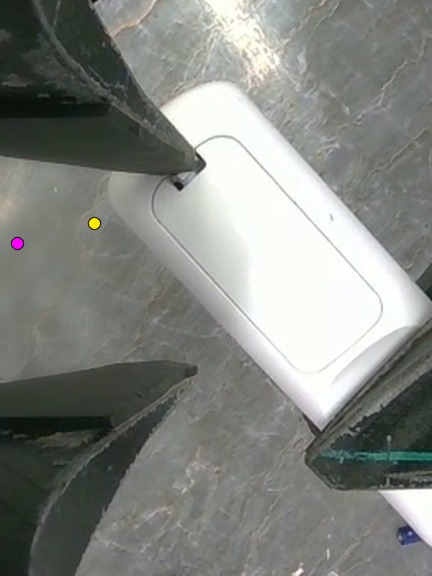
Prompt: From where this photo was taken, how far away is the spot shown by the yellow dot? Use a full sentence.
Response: The spot shown by the yellow dot has a depth from the camera of 350 millimeters.

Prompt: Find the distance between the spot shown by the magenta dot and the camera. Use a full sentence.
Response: The spot shown by the magenta dot sits 347 millimeters from the camera.

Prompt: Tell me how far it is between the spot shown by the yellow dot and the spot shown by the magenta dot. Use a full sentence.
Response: A string stretched from the spot shown by the yellow dot to the spot shown by the magenta dot would measure 41 millimeters.

